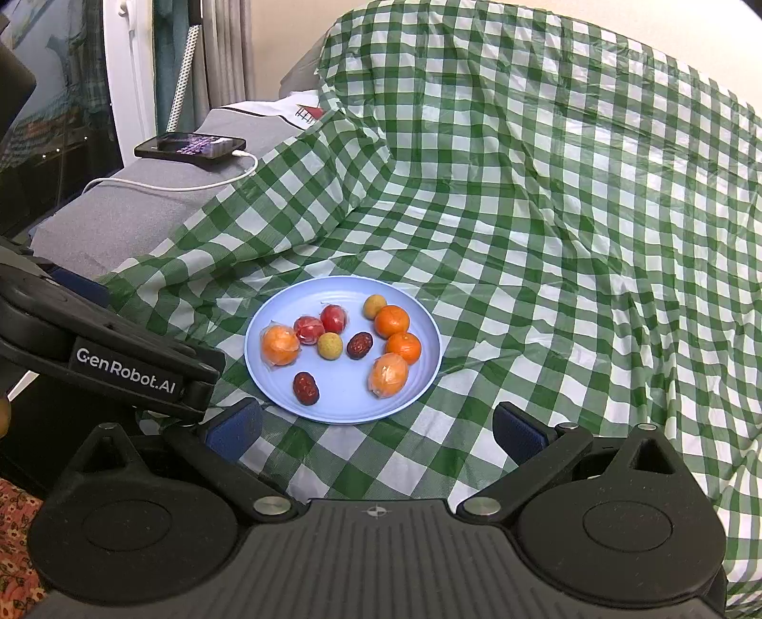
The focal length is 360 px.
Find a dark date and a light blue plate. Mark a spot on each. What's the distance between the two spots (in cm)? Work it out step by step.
Dark date: pixel (305, 387), depth ≈ 31.4 cm
Light blue plate: pixel (345, 400), depth ≈ 32.7 cm
Offset across the image ≈ 3.8 cm
Depth offset = 32.7 − 31.4 = 1.3 cm
Straight-line distance = √(offset across the image² + depth offset²) = √(3.8² + 1.3²) = 4.0 cm
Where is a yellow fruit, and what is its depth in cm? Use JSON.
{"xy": [374, 302], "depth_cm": 40.1}
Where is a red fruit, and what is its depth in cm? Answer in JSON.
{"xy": [308, 327], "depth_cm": 35.7}
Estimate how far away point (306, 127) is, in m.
0.541
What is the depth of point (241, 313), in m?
0.403
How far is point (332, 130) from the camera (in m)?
0.519
